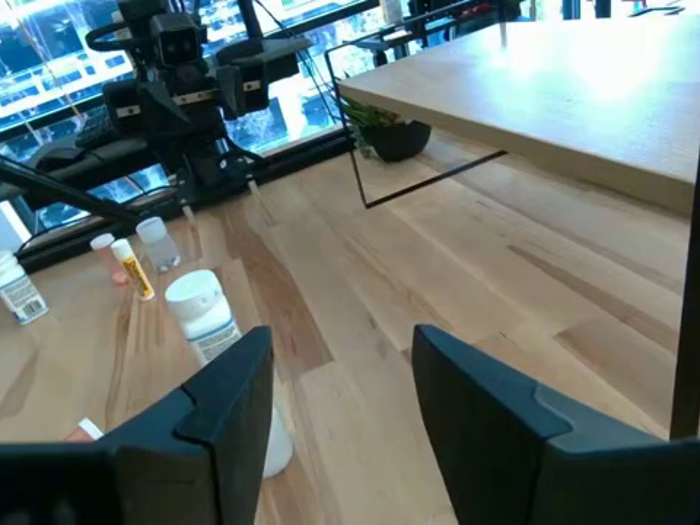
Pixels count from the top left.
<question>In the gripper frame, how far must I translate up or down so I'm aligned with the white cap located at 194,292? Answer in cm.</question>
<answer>Down by 8.1 cm</answer>
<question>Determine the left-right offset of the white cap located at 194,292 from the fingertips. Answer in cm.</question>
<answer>Left by 9.0 cm</answer>
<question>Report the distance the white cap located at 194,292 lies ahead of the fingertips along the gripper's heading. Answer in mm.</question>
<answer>211 mm</answer>
